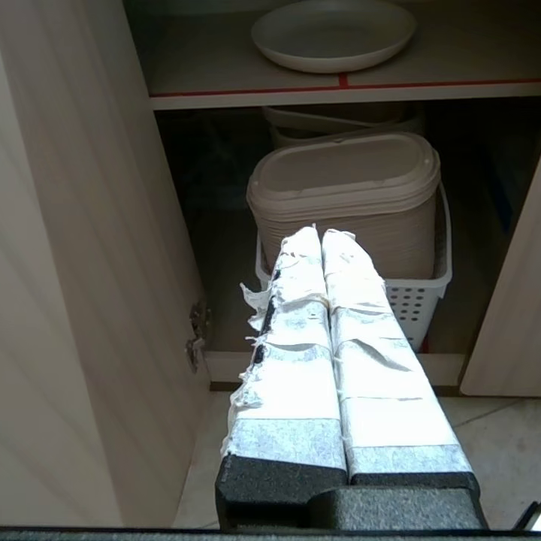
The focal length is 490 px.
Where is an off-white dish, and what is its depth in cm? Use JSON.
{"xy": [320, 36], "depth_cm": 60.8}
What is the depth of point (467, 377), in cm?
70.7
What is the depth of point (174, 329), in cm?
62.0
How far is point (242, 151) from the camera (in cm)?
105.3
